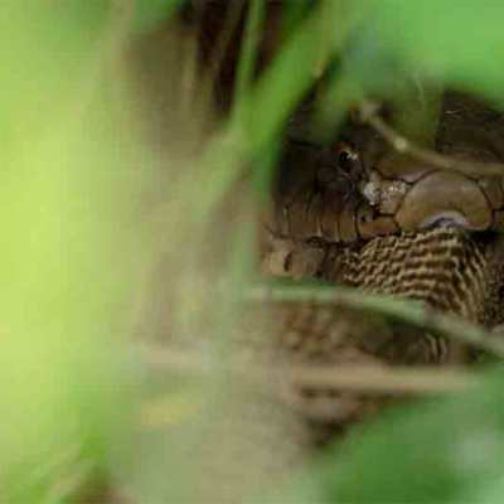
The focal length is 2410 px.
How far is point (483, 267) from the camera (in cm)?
48.8
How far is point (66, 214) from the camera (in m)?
0.308
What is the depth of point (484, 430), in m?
0.307
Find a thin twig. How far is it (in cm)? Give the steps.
Pixel: (314, 372)
Edges: (137, 352), (473, 384)
Size in the image = √((473 - 137)² + (384 - 352)²) = 338 px
True size ≈ 5.0 cm
Depth = focal length · true size / size in the image = 2410 · 5.0 / 338 = 35.7 cm
